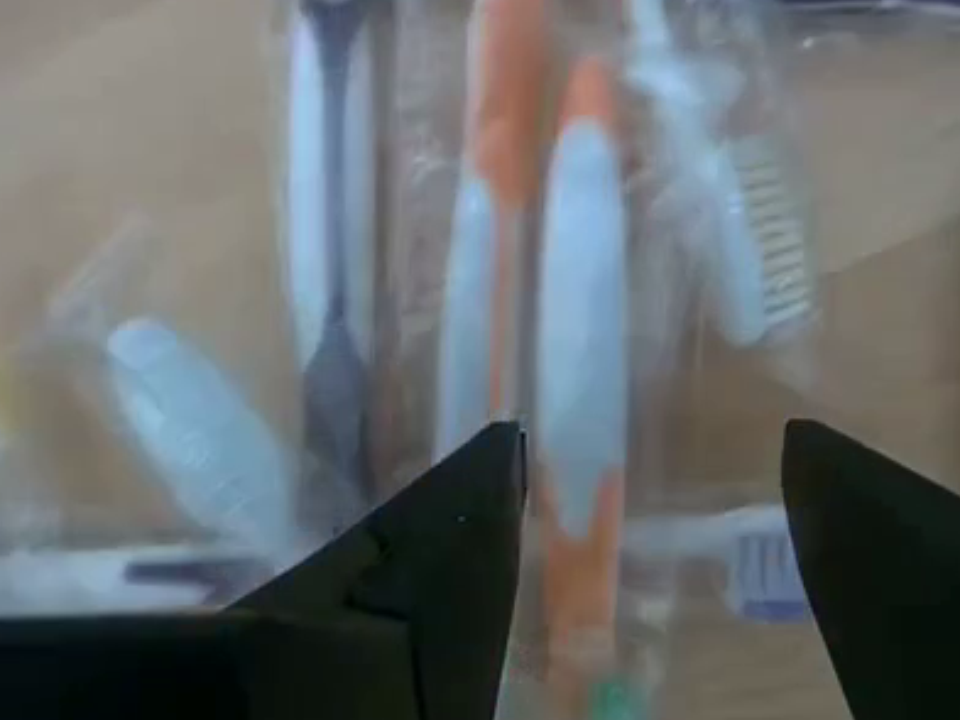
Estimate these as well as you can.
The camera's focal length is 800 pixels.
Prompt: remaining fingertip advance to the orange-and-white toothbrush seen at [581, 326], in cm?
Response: approximately 2.2 cm

